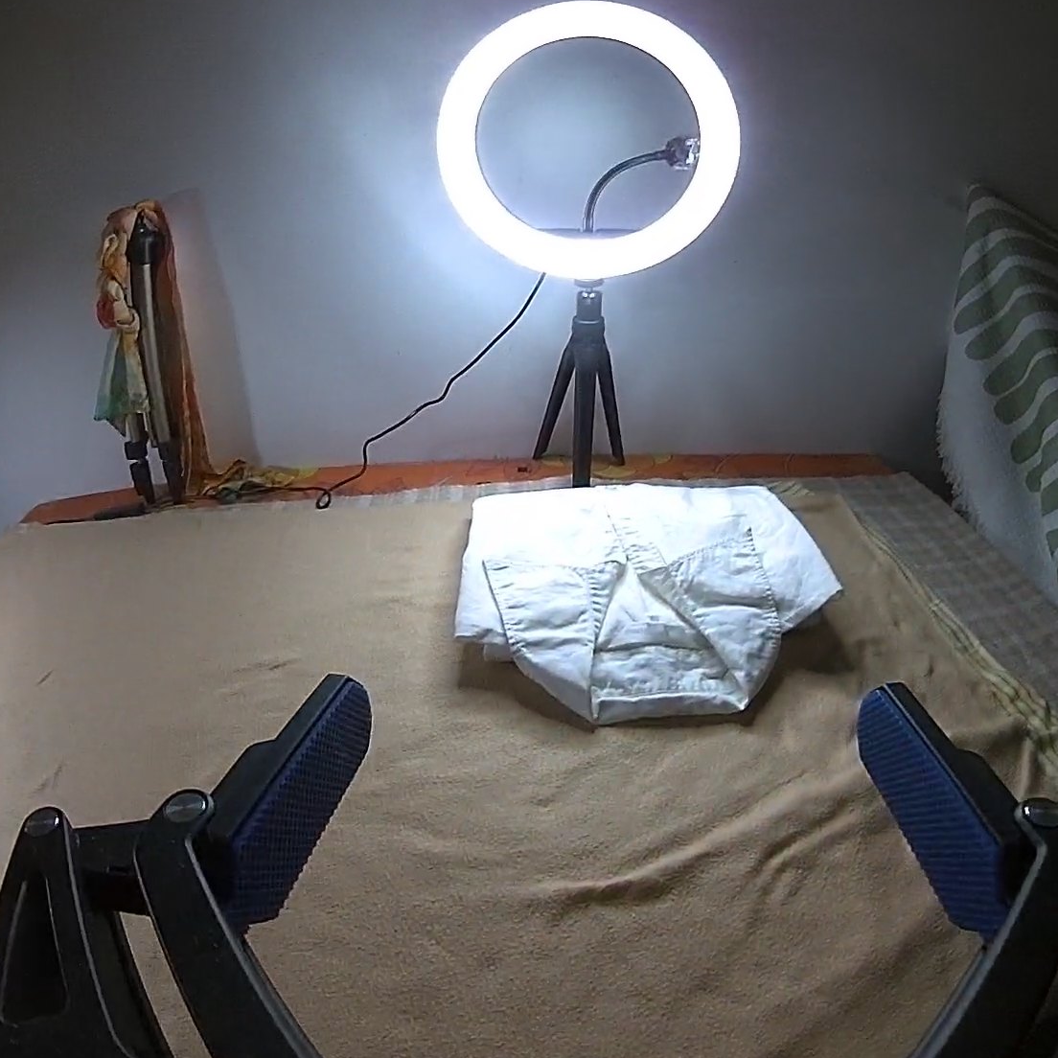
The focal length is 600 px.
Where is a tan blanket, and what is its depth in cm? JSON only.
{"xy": [560, 933], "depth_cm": 19.2}
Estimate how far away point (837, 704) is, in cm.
31.6
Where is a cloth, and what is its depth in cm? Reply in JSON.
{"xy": [640, 600], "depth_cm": 37.8}
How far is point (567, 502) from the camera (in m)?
0.48
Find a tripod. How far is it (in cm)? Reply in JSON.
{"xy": [586, 358], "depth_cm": 57.0}
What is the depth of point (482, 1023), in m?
0.15
